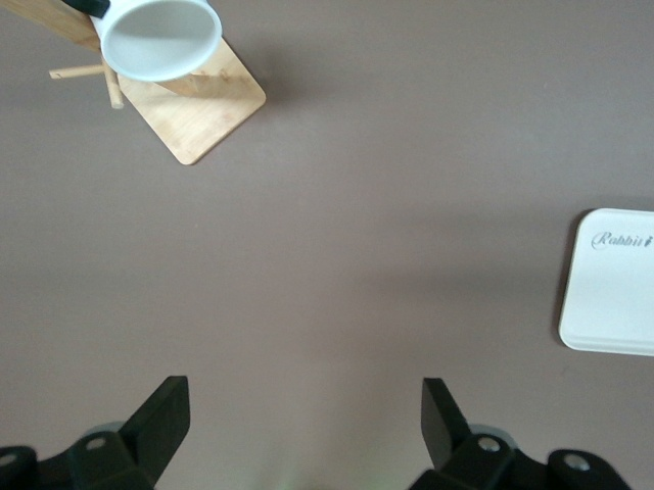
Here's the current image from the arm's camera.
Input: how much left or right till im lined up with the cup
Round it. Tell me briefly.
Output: Something like 13 cm to the left.
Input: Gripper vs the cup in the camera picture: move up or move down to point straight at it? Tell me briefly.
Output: Shift up, then it points at the cup.
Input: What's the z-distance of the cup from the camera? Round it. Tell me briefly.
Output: The depth is 31 cm.
